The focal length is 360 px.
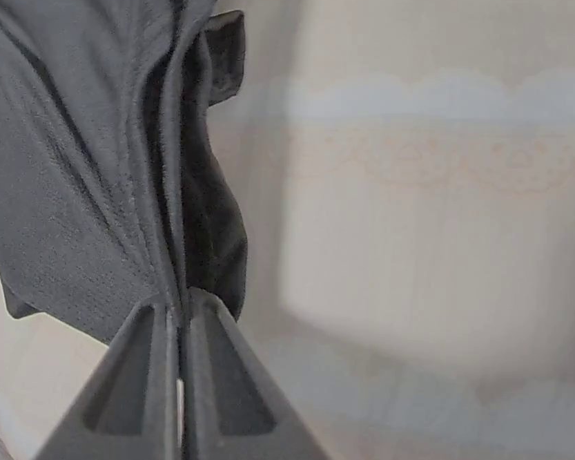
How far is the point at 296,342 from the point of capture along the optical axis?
0.324 feet

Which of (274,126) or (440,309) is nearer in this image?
(440,309)

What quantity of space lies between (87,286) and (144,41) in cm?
8.7

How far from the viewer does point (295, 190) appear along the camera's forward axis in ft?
0.352

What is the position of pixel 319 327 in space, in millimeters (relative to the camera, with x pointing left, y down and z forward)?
(-9, 25, 98)

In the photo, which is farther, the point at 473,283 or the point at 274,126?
the point at 274,126

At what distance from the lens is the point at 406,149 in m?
0.099

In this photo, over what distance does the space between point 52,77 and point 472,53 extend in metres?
0.158

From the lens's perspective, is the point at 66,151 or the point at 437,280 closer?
the point at 437,280

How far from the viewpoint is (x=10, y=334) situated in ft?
0.433

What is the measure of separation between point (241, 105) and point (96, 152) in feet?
0.177

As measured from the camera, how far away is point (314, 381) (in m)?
0.095

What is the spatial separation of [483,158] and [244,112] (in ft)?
0.244

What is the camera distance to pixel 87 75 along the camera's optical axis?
11.3 centimetres

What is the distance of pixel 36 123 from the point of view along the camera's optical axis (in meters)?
0.115

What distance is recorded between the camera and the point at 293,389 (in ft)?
0.315

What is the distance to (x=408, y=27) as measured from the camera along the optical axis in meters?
0.104

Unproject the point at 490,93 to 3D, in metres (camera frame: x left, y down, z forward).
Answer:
(-0.058, -0.033, 0.094)

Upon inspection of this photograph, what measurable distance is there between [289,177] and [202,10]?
0.212 ft

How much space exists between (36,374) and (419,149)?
0.157 metres

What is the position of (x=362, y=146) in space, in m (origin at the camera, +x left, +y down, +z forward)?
(-0.022, -0.023, 0.103)
